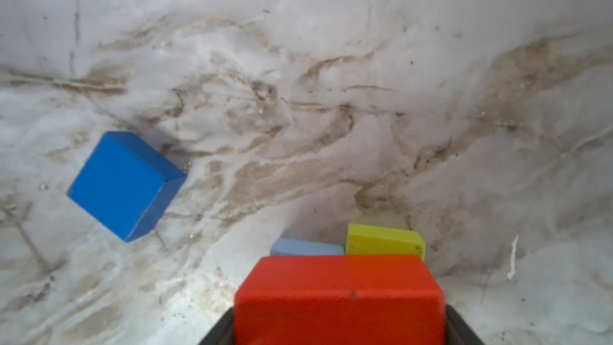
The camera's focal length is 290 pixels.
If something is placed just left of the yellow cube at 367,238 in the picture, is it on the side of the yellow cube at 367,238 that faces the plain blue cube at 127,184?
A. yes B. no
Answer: A
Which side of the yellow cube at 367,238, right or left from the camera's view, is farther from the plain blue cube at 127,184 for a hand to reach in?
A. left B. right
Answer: B
